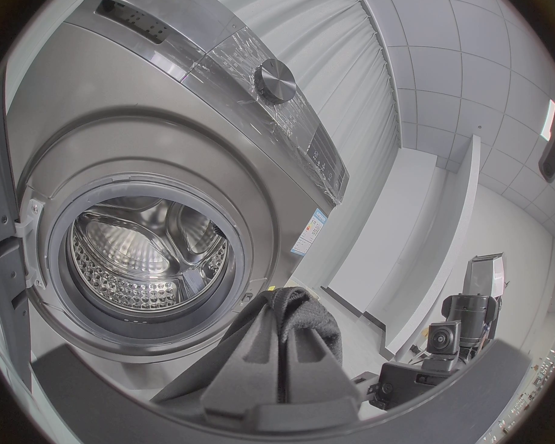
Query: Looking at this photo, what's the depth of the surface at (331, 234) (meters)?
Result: Roughly 1.643 m
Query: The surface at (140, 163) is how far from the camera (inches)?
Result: Roughly 5.1 in
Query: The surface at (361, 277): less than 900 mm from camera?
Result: No
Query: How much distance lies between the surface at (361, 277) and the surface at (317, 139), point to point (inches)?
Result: Roughly 93.3 in
